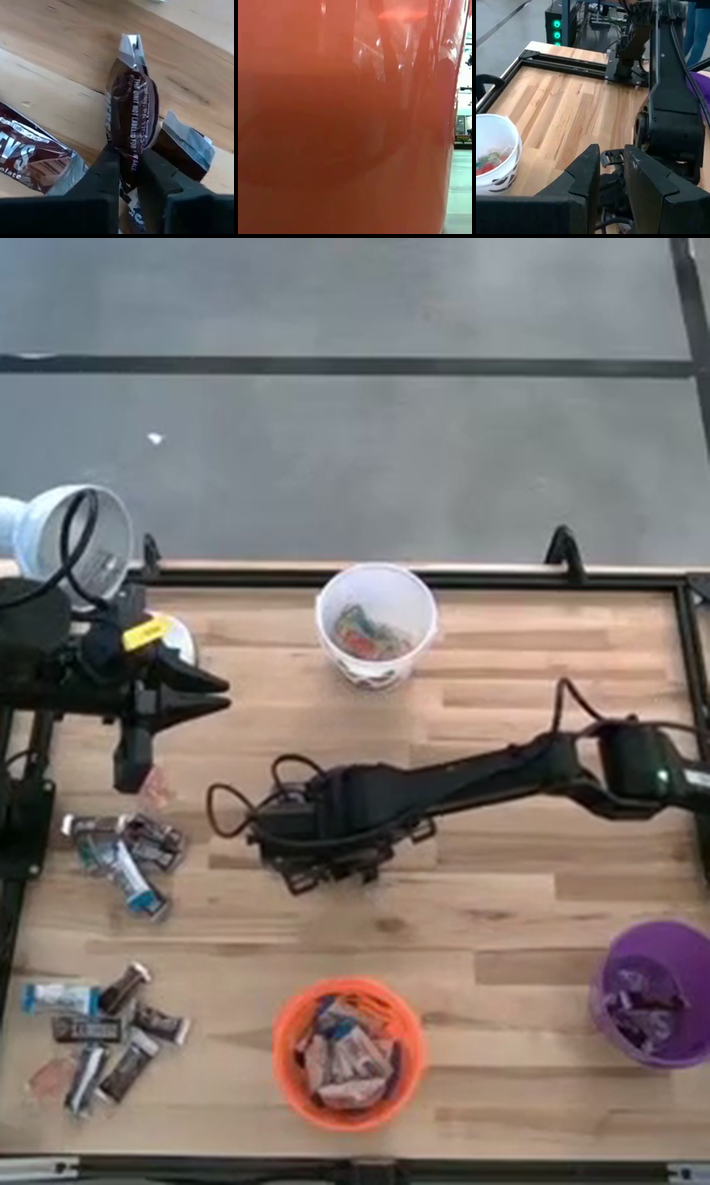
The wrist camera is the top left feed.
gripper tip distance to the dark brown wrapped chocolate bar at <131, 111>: 0.030 metres
